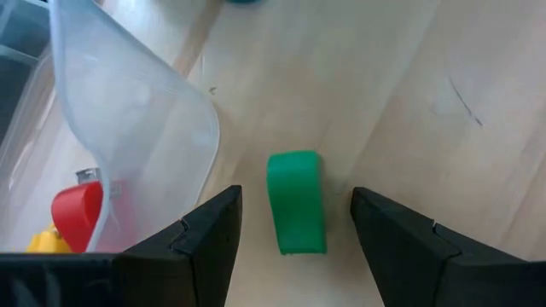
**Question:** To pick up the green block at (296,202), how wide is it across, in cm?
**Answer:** 1.7 cm.

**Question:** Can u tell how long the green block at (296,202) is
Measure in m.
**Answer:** 0.034 m.

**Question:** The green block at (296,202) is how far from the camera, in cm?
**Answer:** 8.9 cm.

